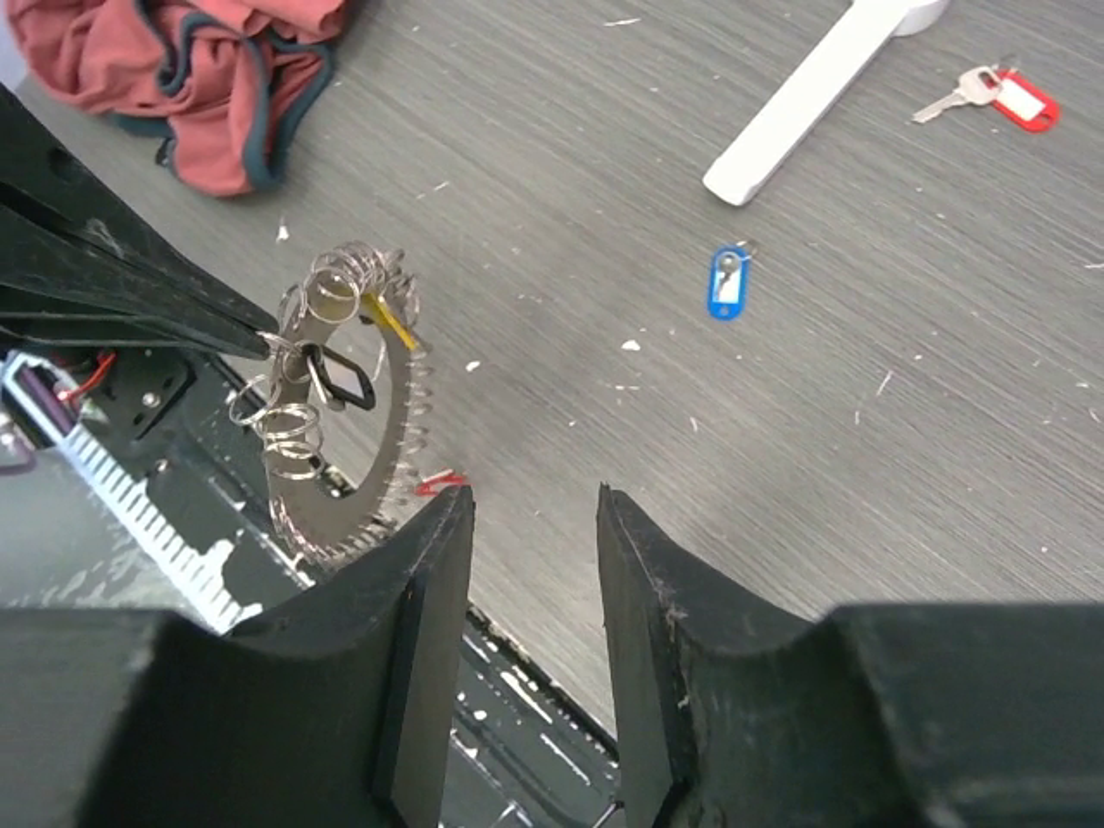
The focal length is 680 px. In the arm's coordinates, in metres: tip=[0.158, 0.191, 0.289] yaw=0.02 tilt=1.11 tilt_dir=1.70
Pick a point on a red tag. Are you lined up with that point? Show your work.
Red tag: at (1025, 104)
Going straight down, the gripper lands at: (633, 552)
Offset right in the image: about 0.247 m
Offset up in the image: about 0.267 m
Image right, in the arm's axes = (cos(yaw), sin(yaw)) = (cos(0.02), sin(0.02)) = (1.000, 0.020)
Image up, in the arm's axes = (-sin(yaw), cos(yaw)) = (-0.020, 1.000)
Move = offset right * image right + offset up * image up = 0.247 * (1.000, 0.020) + 0.267 * (-0.020, 1.000) = (0.242, 0.272) m
New position = tip + move = (0.158, 0.191) + (0.242, 0.272) = (0.400, 0.463) m
Distance to move = sqrt(0.242^2 + 0.272^2) = 0.364 m
Lined up (within 0.02 m)? 0.364 >= 0.02, so no
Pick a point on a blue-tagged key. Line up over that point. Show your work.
Blue-tagged key: at (730, 268)
Going straight down, the gripper lands at: (633, 552)
Offset right in the image: about 0.067 m
Offset up in the image: about 0.178 m
Image right, in the arm's axes = (cos(yaw), sin(yaw)) = (cos(0.02), sin(0.02)) = (1.000, 0.020)
Image up, in the arm's axes = (-sin(yaw), cos(yaw)) = (-0.020, 1.000)
Move = offset right * image right + offset up * image up = 0.067 * (1.000, 0.020) + 0.178 * (-0.020, 1.000) = (0.063, 0.179) m
New position = tip + move = (0.158, 0.191) + (0.063, 0.179) = (0.221, 0.370) m
Distance to move = sqrt(0.063^2 + 0.179^2) = 0.190 m
Already lined up (within 0.02 m)? 0.190 >= 0.02, so no
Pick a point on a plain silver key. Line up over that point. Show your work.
Plain silver key: at (978, 85)
Going straight down, the gripper lands at: (633, 552)
Offset right in the image: about 0.224 m
Offset up in the image: about 0.284 m
Image right, in the arm's axes = (cos(yaw), sin(yaw)) = (cos(0.02), sin(0.02)) = (1.000, 0.020)
Image up, in the arm's axes = (-sin(yaw), cos(yaw)) = (-0.020, 1.000)
Move = offset right * image right + offset up * image up = 0.224 * (1.000, 0.020) + 0.284 * (-0.020, 1.000) = (0.218, 0.288) m
New position = tip + move = (0.158, 0.191) + (0.218, 0.288) = (0.376, 0.479) m
Distance to move = sqrt(0.218^2 + 0.288^2) = 0.361 m
Already lined up (within 0.02 m)? 0.361 >= 0.02, so no
